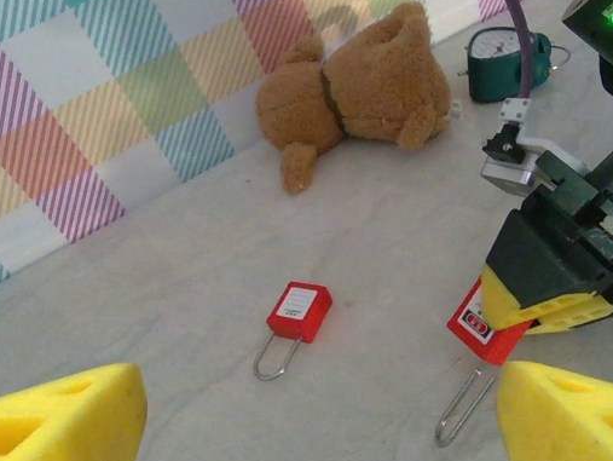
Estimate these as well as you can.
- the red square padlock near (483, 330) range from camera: 30.3 centimeters.
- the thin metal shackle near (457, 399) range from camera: 31.2 centimeters.
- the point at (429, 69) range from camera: 47.7 centimeters.
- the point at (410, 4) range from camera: 53.5 centimeters.
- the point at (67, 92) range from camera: 57.2 centimeters.
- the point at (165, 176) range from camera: 66.8 centimeters.
